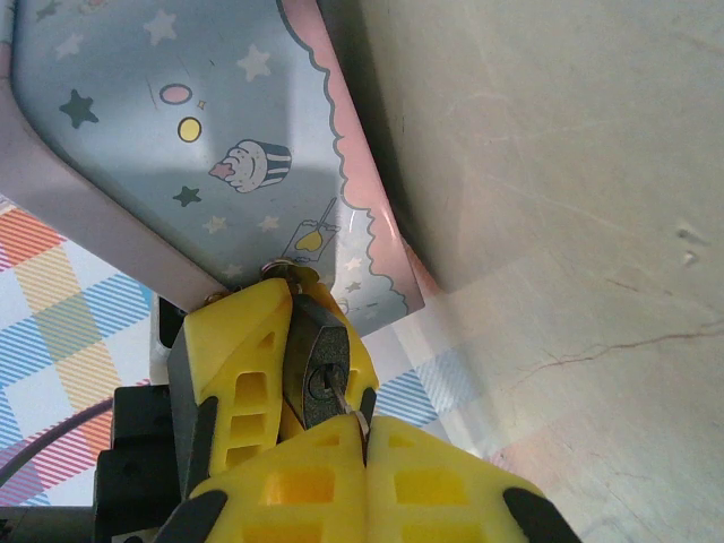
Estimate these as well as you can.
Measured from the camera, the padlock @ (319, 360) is 12.8 centimeters away.
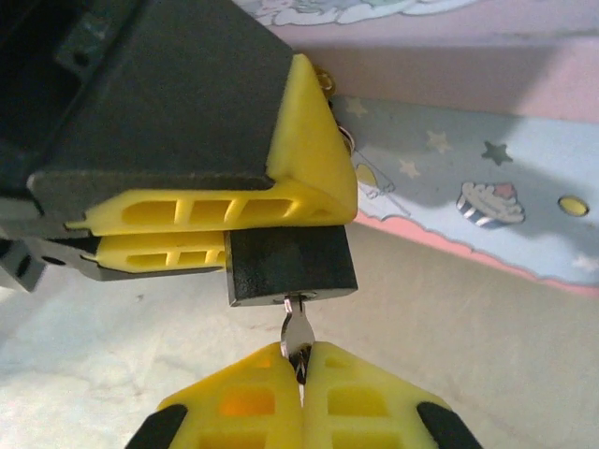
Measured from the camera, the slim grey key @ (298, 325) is 8.8 centimeters away.
